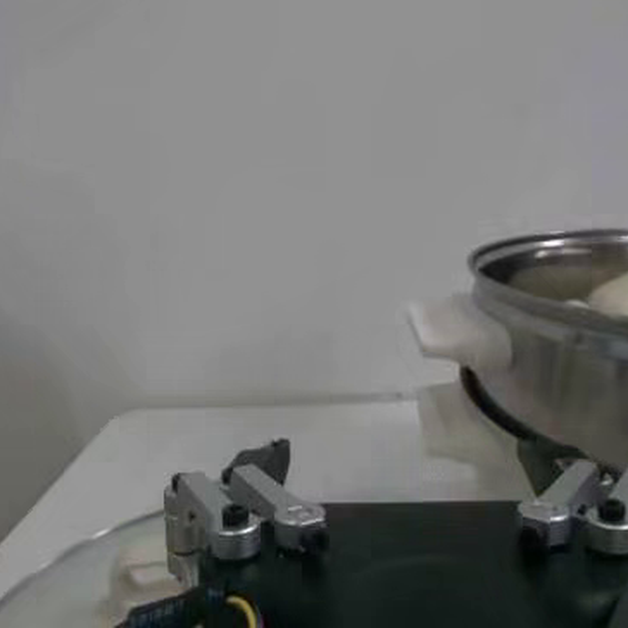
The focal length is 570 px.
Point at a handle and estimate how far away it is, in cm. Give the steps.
Pixel: (461, 335)
Edge pixels: (419, 344), (503, 326)
Size in pixels = sqrt((503 - 419)^2 + (344 - 326)^2) = 86 px
True size ≈ 4.3 cm
Distance from the camera = focal length * true size / size in pixels = 570 * 4.3 / 86 = 28.5 cm
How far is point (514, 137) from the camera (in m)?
0.602
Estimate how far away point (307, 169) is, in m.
0.603
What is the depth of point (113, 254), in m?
0.618
